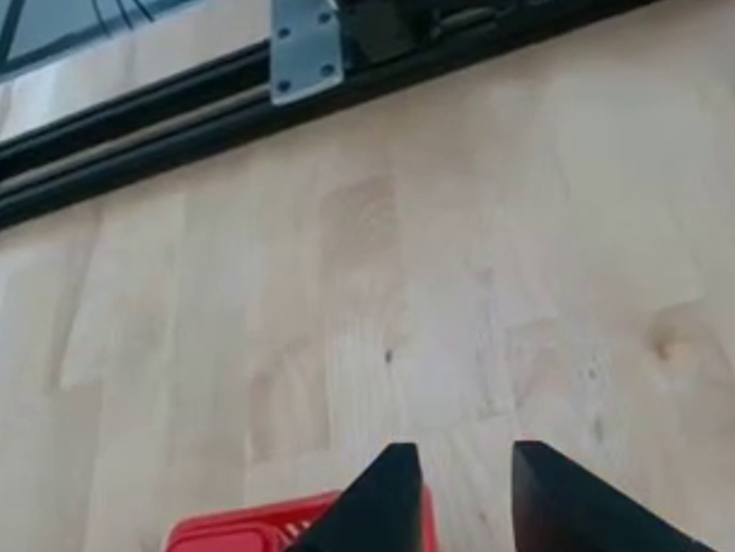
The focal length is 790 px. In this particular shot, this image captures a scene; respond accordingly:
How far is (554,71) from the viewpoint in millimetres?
467

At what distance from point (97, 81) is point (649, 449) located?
51.4 cm

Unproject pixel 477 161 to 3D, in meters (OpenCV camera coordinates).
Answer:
(0.063, -0.065, 0.451)

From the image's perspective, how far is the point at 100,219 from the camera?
21.61 inches

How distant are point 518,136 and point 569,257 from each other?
91mm

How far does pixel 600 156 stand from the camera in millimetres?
419

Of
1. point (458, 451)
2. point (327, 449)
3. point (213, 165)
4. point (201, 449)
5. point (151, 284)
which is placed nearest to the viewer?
point (458, 451)

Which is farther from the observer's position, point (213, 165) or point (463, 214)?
point (213, 165)

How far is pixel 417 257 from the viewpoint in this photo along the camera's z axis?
1.400 feet

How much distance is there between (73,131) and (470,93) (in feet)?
0.971

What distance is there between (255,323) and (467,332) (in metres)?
0.126

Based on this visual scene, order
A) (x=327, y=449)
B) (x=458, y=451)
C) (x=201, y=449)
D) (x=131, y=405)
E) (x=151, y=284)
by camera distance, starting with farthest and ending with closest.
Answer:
(x=151, y=284)
(x=131, y=405)
(x=201, y=449)
(x=327, y=449)
(x=458, y=451)

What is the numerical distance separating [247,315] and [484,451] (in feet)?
0.547

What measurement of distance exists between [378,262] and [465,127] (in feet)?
0.333

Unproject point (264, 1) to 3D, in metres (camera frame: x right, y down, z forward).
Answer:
(-0.078, -0.209, 0.616)

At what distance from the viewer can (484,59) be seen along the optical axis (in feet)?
1.617

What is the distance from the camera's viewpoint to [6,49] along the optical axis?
8.567 ft

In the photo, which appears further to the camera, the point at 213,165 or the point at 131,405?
the point at 213,165

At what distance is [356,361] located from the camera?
0.404 metres

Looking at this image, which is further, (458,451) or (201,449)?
(201,449)

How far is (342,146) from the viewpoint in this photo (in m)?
0.499

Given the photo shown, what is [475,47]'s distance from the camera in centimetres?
48.8

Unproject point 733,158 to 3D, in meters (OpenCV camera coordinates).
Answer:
(0.182, -0.058, 0.388)
